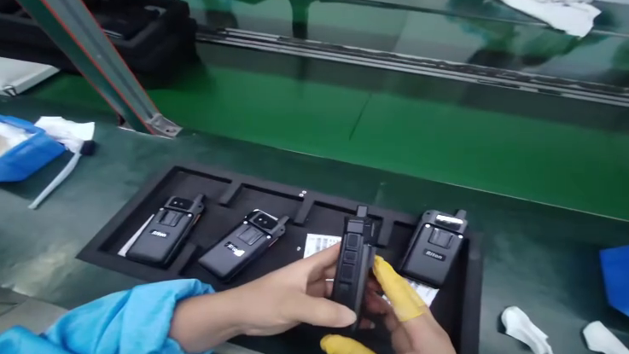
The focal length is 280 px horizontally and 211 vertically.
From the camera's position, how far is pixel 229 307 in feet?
0.709

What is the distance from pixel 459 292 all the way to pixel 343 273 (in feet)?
0.725

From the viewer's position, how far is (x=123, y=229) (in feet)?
1.276

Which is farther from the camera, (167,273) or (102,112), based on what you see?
(102,112)

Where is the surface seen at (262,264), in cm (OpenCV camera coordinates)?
(-6.8, 15.1, 35.5)

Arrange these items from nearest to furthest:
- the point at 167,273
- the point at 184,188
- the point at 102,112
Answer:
the point at 167,273, the point at 184,188, the point at 102,112

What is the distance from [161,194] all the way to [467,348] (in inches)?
18.51

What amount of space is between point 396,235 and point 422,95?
1.333m

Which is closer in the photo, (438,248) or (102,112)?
(438,248)

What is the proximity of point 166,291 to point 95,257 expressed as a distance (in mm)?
182

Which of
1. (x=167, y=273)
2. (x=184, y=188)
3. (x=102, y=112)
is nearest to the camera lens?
(x=167, y=273)

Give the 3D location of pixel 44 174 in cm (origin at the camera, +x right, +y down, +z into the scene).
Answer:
(-46.1, -0.6, 44.6)

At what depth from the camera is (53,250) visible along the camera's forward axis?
37.4 centimetres

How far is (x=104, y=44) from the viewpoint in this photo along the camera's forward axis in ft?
1.132

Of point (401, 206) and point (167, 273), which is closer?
point (167, 273)

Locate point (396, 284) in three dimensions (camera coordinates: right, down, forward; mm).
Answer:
(65, 114, 224)

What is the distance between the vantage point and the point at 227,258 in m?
0.343

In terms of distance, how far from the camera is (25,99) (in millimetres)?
547

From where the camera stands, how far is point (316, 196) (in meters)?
0.409

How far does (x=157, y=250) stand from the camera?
1.130 ft

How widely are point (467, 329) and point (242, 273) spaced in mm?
274

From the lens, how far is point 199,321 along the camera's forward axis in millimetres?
217

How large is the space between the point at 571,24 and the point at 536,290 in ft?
3.605
